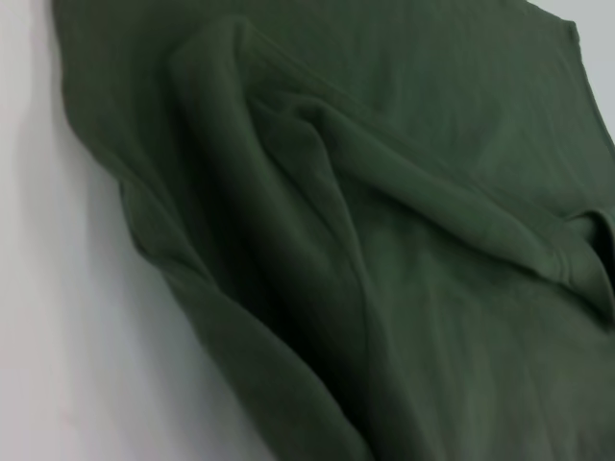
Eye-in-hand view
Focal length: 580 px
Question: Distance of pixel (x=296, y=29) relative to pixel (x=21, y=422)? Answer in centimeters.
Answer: approx. 23.4cm

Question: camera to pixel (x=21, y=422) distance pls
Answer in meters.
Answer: approx. 0.168m

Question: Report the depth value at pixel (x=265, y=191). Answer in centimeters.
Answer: approx. 23.9cm

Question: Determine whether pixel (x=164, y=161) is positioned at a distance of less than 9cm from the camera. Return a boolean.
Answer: false

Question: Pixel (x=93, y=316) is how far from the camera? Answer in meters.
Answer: approx. 0.192m

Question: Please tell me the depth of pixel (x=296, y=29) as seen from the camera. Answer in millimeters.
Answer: approx. 316mm

